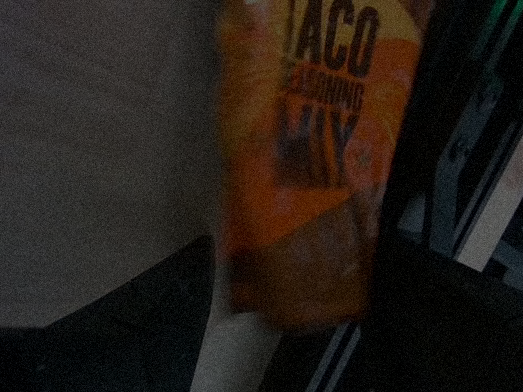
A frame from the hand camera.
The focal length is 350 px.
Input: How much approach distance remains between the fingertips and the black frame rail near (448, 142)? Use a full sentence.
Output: The approach-axis offset between the TCP and the black frame rail near (448, 142) is 2.3 centimetres.
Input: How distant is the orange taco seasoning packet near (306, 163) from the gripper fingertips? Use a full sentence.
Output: The straight-line distance between the gripper tips and the orange taco seasoning packet near (306, 163) is 3.4 centimetres.
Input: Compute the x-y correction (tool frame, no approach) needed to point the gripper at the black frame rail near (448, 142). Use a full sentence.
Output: Relative to where the gripper currently aims, the black frame rail near (448, 142) lies 5.0 centimetres right and 3.0 centimetres up.
